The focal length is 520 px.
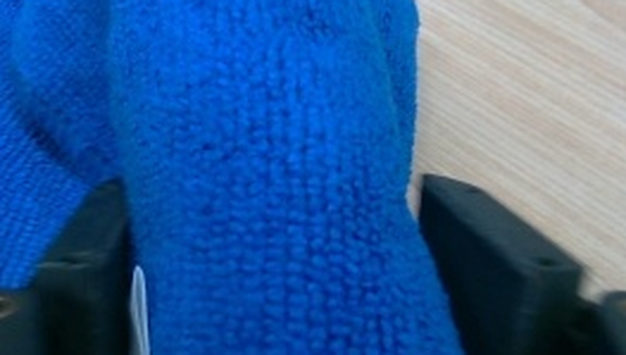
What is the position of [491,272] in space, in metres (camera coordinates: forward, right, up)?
(0.077, 0.025, -0.013)

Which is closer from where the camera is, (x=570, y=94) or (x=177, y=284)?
(x=177, y=284)

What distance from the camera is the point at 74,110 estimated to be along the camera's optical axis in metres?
0.101

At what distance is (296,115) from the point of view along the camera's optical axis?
0.072 m

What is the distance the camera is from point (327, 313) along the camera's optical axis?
0.062m

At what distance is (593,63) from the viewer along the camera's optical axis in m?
0.166

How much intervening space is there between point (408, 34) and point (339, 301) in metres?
0.081

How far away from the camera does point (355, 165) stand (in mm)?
72

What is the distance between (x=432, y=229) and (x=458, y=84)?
7.4 cm

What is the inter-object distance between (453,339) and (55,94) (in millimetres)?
87

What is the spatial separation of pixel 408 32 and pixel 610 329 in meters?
0.080

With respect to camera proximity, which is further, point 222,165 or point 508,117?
point 508,117

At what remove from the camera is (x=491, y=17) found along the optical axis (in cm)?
17.2

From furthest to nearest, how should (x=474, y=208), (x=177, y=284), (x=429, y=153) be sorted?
(x=429, y=153) → (x=474, y=208) → (x=177, y=284)

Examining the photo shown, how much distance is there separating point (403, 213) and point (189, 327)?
0.109 feet

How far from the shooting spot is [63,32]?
0.099 meters

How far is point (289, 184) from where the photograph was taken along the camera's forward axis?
0.222ft

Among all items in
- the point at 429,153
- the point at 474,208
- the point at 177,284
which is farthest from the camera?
the point at 429,153

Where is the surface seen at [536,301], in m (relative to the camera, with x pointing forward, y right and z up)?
(0.071, 0.028, -0.016)

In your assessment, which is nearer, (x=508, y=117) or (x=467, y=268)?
(x=467, y=268)

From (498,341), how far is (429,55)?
4.06 inches

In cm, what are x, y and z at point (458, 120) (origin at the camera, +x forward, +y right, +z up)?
(14.8, 3.9, 1.6)

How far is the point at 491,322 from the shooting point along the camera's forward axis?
0.252 feet
